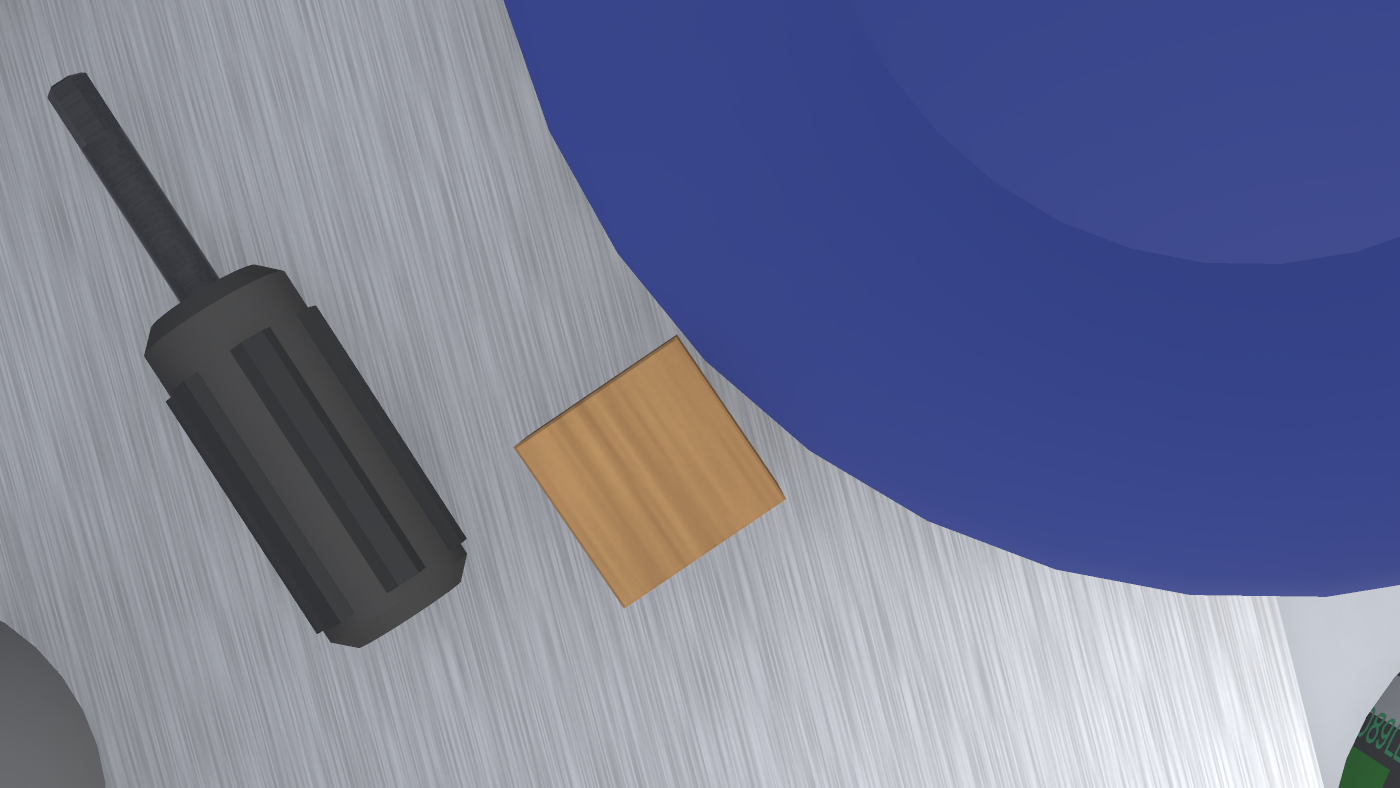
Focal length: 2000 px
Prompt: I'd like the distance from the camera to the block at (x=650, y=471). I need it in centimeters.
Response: ~28cm.

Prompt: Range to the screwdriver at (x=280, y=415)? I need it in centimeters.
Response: ~29cm.

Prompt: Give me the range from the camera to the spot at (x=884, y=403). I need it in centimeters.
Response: ~30cm.

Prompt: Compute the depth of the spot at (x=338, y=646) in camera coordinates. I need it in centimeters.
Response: ~31cm.

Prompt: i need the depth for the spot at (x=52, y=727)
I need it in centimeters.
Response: ~30cm.

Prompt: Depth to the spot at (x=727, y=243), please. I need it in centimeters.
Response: ~30cm.

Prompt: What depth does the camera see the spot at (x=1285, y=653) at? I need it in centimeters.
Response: ~31cm.

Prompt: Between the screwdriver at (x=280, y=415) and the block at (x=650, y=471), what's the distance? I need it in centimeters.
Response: ~5cm.

